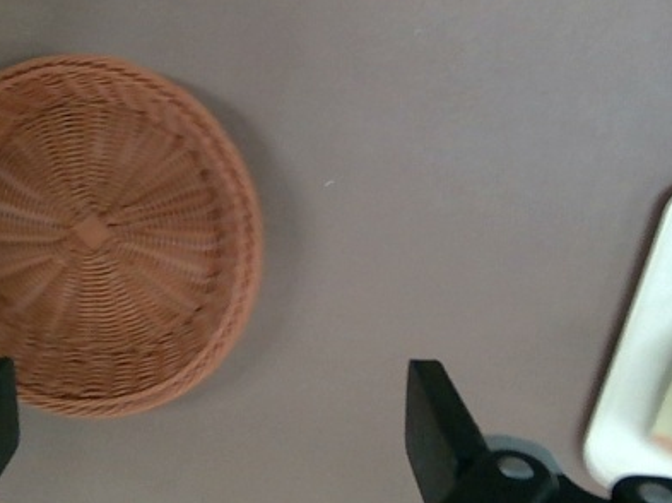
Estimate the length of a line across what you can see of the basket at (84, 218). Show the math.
Physical span ≈ 28.9 cm
Edges: (83, 57), (83, 416)
Apparent span = 416 − 57 = 359 px
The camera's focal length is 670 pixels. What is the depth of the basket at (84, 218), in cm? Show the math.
Distance from the camera = focal length × physical span ÷ apparent span = 670 × 28.9 ÷ 359 = 53.9 cm
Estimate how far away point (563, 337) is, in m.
0.55
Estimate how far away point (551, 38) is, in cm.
52.2
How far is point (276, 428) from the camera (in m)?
0.58
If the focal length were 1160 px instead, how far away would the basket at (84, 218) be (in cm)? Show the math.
Distance from the camera = focal length × physical span ÷ apparent span = 1160 × 28.9 ÷ 359 = 93.4 cm
